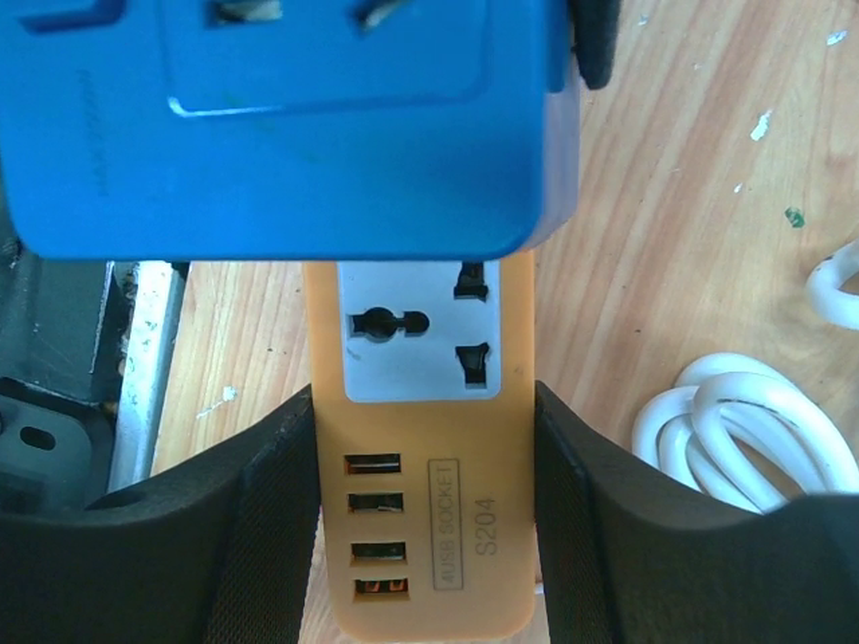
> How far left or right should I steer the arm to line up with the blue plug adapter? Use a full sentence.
I need to move sideways to line up with the blue plug adapter, and the move is 1.6 cm left.
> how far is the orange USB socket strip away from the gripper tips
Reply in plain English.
Distance from the fingertips to the orange USB socket strip: 3.2 cm.
